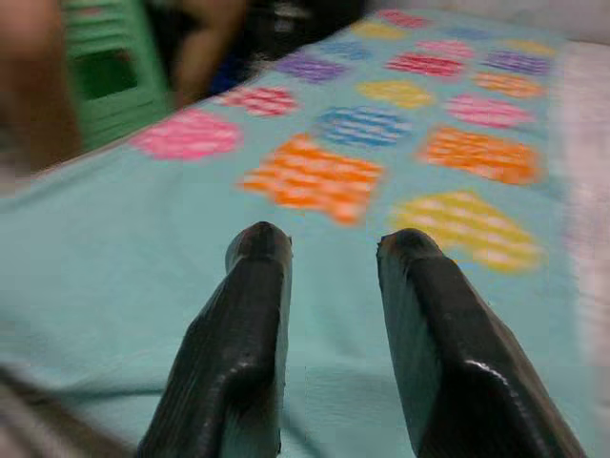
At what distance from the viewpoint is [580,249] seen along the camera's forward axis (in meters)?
0.354

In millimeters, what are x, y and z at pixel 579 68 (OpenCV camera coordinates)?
(595, -343, 845)

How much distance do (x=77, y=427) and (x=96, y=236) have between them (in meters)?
0.143

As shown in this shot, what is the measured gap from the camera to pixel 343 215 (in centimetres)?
36.2

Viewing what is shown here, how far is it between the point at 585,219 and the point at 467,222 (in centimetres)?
13.4

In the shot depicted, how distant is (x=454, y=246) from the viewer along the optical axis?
1.104 ft

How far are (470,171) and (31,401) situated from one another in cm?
45.3

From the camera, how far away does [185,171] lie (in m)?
0.402

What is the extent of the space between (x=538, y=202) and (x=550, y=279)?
0.118 m

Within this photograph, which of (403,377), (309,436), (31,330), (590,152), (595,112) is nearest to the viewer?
(403,377)

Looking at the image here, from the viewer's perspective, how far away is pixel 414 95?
0.637m

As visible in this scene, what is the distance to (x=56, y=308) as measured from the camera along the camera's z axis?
256mm

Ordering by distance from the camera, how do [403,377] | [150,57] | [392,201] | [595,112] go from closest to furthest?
[403,377]
[392,201]
[595,112]
[150,57]

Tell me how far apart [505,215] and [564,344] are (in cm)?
14.7

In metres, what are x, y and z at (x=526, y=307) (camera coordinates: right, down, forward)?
(0.165, 0.061, 0.289)

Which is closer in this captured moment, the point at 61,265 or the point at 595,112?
the point at 61,265

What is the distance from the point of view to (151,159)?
41.3 cm

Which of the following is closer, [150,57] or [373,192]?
[373,192]

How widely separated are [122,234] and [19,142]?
27.93 inches

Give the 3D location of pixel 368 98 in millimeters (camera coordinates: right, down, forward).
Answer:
(99, -200, 612)

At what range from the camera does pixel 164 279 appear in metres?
0.282

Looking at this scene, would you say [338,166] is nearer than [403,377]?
No

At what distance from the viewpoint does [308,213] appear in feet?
1.181
